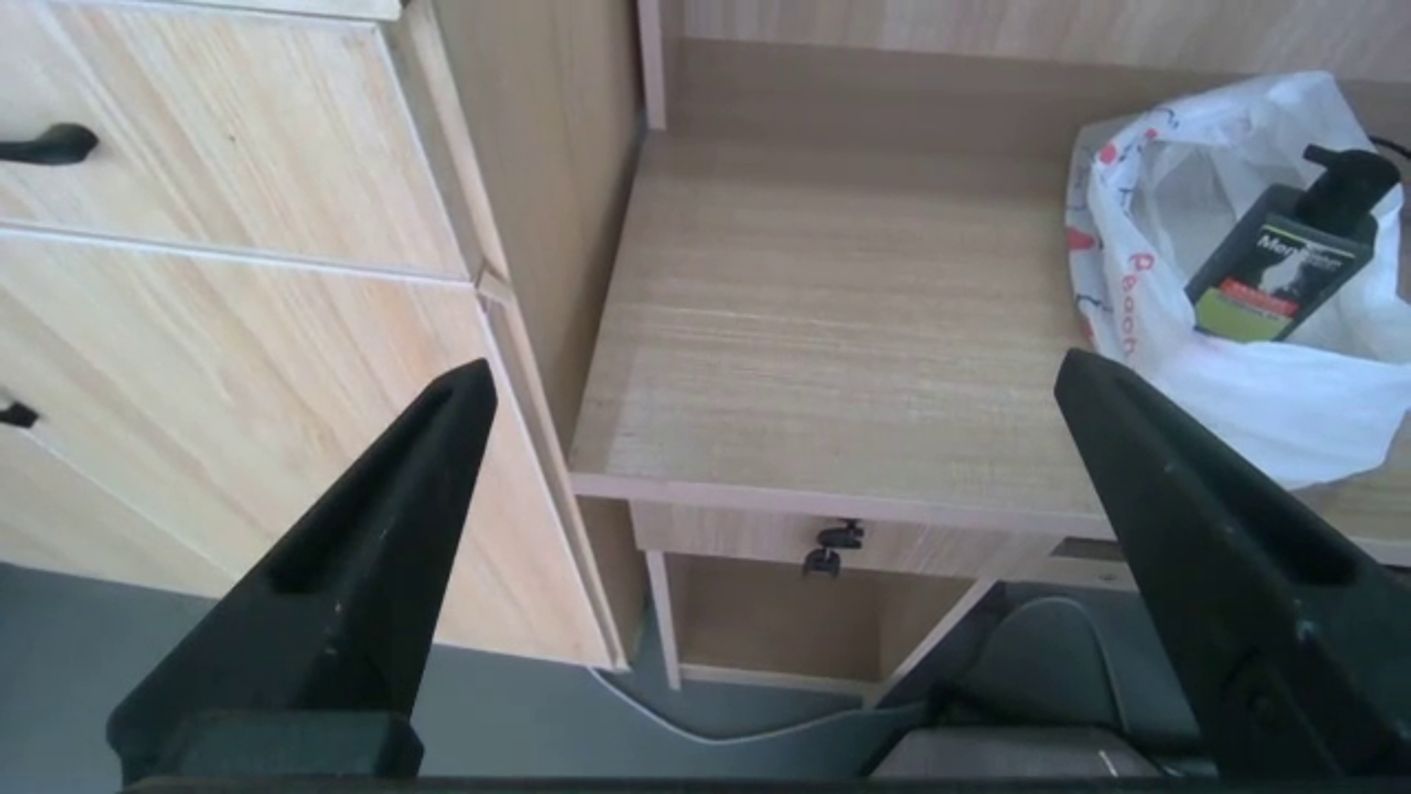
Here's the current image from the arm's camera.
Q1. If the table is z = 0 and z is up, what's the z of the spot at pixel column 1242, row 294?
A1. approximately 0.043 metres

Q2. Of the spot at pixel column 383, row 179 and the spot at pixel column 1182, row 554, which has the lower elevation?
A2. the spot at pixel column 383, row 179

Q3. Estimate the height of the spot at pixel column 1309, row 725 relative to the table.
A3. approximately 0.300 metres

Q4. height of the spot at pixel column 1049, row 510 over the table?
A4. approximately 0.000 metres

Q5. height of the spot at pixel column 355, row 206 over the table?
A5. approximately 0.151 metres

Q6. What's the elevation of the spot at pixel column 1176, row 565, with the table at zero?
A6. approximately 0.287 metres

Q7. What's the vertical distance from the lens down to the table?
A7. approximately 0.378 metres

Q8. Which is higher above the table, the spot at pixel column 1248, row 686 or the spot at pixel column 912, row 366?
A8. the spot at pixel column 1248, row 686

